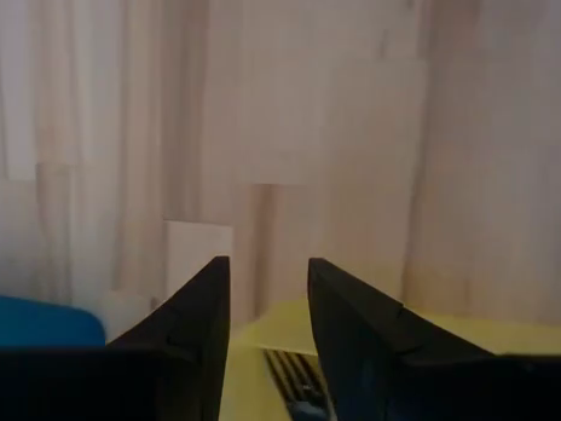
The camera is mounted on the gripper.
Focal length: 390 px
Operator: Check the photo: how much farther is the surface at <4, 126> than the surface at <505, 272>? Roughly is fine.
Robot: 38 millimeters.
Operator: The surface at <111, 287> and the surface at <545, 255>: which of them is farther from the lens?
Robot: The surface at <111, 287>.
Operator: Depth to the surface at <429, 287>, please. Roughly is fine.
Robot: 211 millimeters.
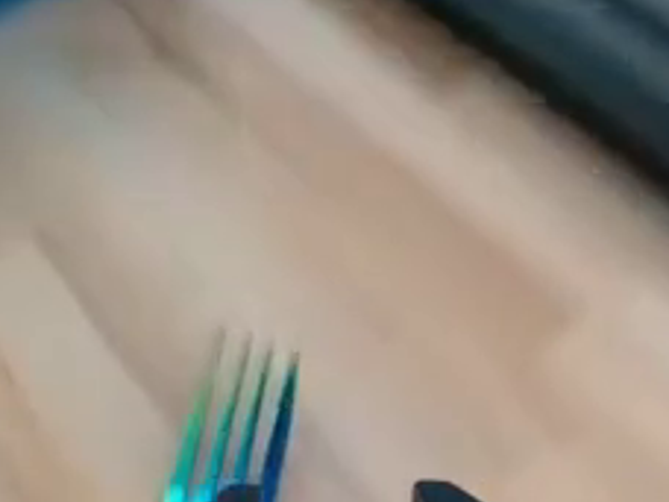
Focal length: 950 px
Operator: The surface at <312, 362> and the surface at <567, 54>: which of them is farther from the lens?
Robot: The surface at <567, 54>.
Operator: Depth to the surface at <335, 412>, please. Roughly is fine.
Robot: 212 millimeters.
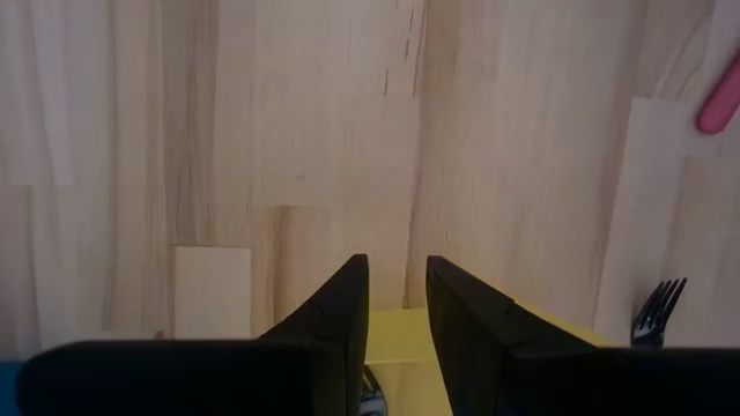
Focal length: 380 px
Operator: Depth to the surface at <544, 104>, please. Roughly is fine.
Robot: 229 millimeters.
